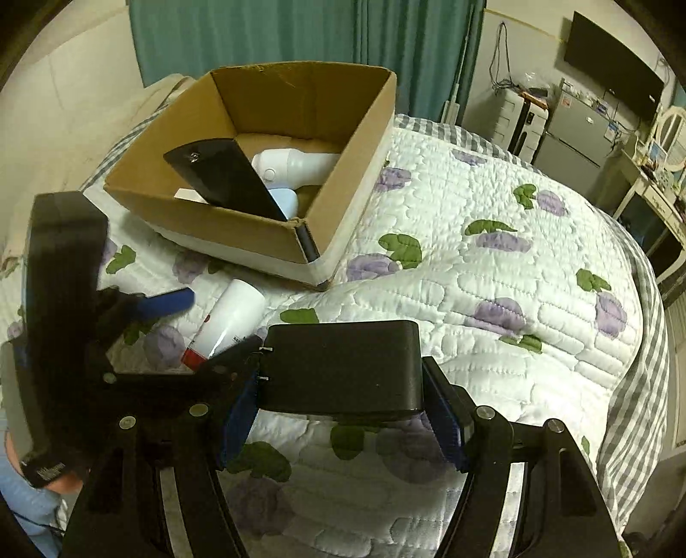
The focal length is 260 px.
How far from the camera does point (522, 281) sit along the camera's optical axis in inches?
5.96

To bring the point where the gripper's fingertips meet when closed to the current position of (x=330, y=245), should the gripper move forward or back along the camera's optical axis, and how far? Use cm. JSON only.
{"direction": "forward", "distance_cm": 4.1}

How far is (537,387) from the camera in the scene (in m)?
0.117

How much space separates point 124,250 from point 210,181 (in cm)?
21.2

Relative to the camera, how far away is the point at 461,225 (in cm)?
22.7

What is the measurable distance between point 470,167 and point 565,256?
0.510 feet

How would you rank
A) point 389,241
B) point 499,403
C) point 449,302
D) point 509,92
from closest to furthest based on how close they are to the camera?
point 499,403 → point 449,302 → point 389,241 → point 509,92

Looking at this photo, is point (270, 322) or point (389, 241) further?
point (389, 241)

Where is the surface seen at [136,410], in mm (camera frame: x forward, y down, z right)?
(80, 53, -90)

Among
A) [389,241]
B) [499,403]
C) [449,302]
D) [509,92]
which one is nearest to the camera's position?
[499,403]

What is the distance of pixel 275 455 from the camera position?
0.135 m

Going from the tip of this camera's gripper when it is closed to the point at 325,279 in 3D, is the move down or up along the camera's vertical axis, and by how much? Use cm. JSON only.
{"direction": "up", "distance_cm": 4.4}

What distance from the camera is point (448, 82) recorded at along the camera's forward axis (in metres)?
1.356

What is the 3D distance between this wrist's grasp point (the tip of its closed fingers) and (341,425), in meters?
0.044

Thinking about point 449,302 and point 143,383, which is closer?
point 143,383

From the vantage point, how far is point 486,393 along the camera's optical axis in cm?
12.2

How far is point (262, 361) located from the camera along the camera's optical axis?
10.4cm

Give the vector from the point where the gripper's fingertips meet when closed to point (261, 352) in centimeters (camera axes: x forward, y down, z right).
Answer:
(-2.3, -1.0, -3.6)

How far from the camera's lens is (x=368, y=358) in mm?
97

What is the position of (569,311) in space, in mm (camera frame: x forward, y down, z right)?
(136, 16, 161)

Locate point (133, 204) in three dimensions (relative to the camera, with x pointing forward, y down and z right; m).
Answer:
(0.160, -0.070, -0.174)

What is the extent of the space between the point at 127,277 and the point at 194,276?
0.277ft

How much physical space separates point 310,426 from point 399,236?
0.551ft

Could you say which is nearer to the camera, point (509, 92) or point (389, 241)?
point (389, 241)

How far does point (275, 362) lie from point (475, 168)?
0.298m

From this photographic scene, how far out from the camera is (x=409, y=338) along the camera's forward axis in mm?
101

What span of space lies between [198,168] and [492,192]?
0.278 metres
